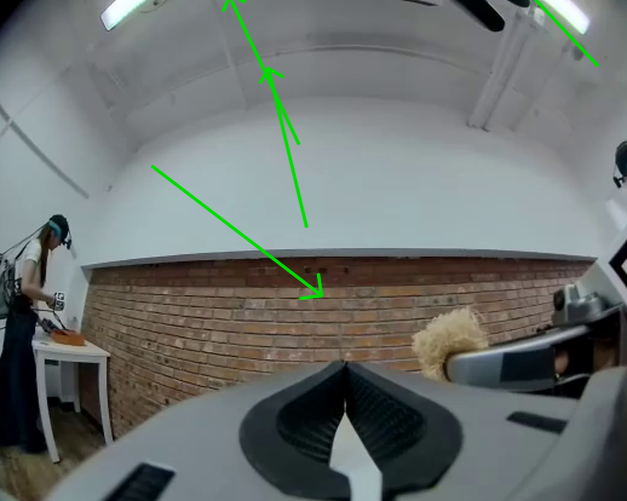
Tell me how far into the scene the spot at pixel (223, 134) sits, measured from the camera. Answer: 145.4 cm
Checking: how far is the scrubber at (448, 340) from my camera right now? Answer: 9.9 cm
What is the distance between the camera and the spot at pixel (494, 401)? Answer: 3.2 cm
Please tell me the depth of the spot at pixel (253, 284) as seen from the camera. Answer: 93.8 cm
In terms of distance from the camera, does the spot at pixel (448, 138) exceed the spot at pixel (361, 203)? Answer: Yes
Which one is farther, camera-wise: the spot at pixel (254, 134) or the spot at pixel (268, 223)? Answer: The spot at pixel (254, 134)
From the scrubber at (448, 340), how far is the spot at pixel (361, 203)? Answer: 87.0 cm
